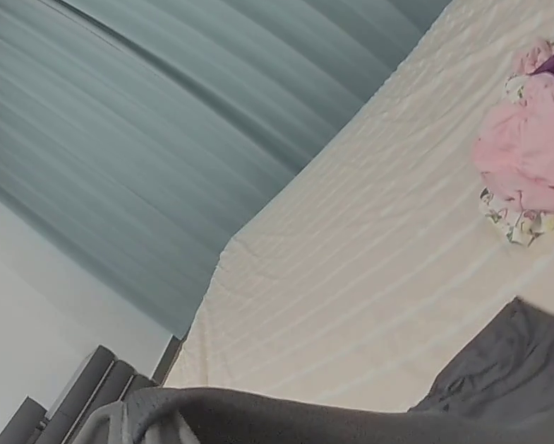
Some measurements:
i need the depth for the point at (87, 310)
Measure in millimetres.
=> Approximately 2436 mm.
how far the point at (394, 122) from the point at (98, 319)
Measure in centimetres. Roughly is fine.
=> Approximately 236 cm.
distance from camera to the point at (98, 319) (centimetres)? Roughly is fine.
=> Approximately 246 cm.
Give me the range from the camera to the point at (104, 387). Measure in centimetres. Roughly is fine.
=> Approximately 223 cm.
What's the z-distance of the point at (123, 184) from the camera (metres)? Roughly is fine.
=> Approximately 2.16 m.
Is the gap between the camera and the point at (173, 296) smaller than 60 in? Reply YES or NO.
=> NO.
